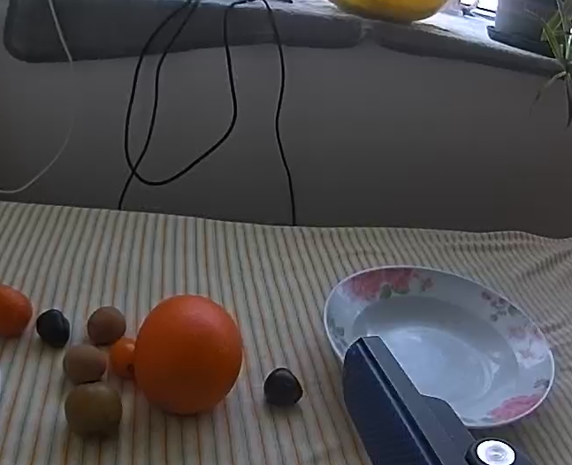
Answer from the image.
> the depth at the surface at (x=514, y=57)?
A. 66 centimeters
B. 33 centimeters
A
> How much distance separates the camera from the surface at (x=47, y=340)?
A. 71 centimeters
B. 33 centimeters
C. 7 centimeters
D. 15 centimeters
B
> What depth would a depth sensor at the camera report for the surface at (x=262, y=72)?
A. 60 centimeters
B. 113 centimeters
A
> How far is the surface at (x=95, y=183) from where the picture was taken?
A. 37 centimeters
B. 62 centimeters
B
> What's the distance from my viewpoint to the surface at (x=507, y=197)?
A. 114 centimeters
B. 76 centimeters
B
> Is the separation between the surface at (x=446, y=210) and the camera under 200 centimeters?
A. No
B. Yes
B
